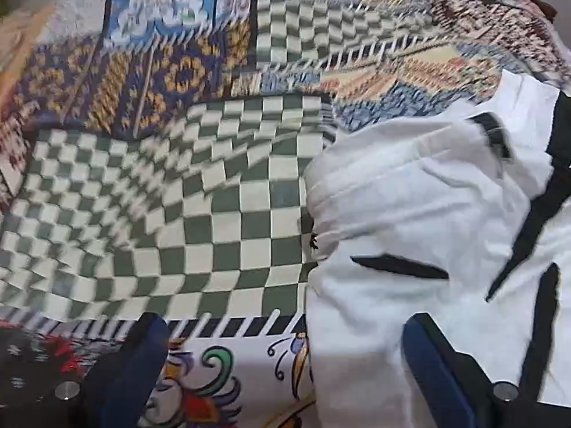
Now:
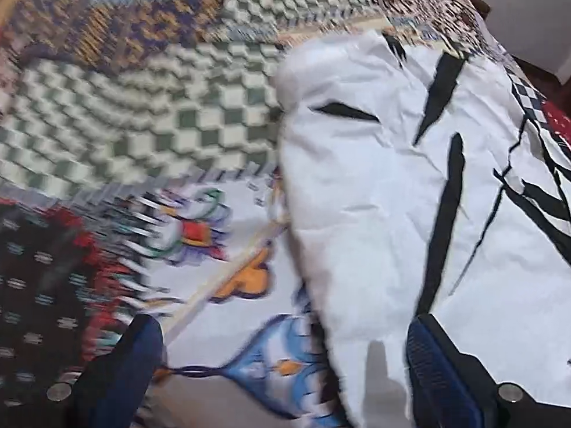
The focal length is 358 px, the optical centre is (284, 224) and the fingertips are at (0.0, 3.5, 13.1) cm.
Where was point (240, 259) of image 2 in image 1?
out of view
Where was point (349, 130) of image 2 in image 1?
[406, 291]
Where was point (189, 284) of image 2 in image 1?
out of view
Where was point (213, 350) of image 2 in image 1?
out of view
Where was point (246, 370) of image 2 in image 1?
out of view
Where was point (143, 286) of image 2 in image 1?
out of view
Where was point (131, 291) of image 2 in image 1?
out of view
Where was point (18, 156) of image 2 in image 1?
[29, 248]
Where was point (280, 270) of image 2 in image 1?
out of view
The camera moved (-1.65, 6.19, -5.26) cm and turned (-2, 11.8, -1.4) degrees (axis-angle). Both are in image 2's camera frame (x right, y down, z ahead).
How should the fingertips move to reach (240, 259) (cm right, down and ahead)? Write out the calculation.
Match in image 1: out of view, so can't triangulate
Depth by eye ≈ 16.9 cm
Right of the camera = (x − centre x) × depth / focal length = (240 − 284) × 16.9 / 358 = -2.1 cm
Down from the camera = (y − centre y) × depth / focal length = (259 − 224) × 16.9 / 358 = 1.7 cm
Offset = (right, down, depth) − fingertips = (-2.1, 1.7, 16.9) − (0.0, 3.5, 13.1) = (-2.1, -1.8, 3.8) cm
Between the fingers? no
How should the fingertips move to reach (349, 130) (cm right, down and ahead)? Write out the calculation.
Match in image 1: (406, 291)
Lens distortion: small
With the camera's turn undone = (406, 291) rotated by (2, -11.8, 1.4) degrees = (326, 277)
Disparity in y = 277 − 130 = 147 px
Pixels from centre = 277 − 224 = 53 px
Depth = (focal length × move down − pixels from centre × move ahead) / disparity = (358 × 6.19 − 53 × (-5.26)) / 147 = (2216.02 − (-278.78)) / 147 = 2494.8 / 147 = 17.0 cm
Right of the camera ≈ 3.2 cm
Down from the camera ≈ -4.6 cm
Offset = (right, down, depth) − fingertips = (3.2, -4.6, 17.0) − (0.0, 3.5, 13.1) = (3.2, -8.1, 3.9) cm
Between the fingers? no
